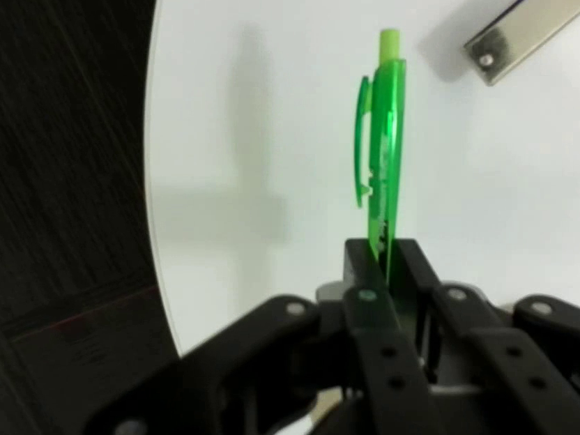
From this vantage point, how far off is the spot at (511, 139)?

It's about 20.2 centimeters away.

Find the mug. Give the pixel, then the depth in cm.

This photo doesn't show any mug.

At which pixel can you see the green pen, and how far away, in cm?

(387, 132), 15.2 centimeters

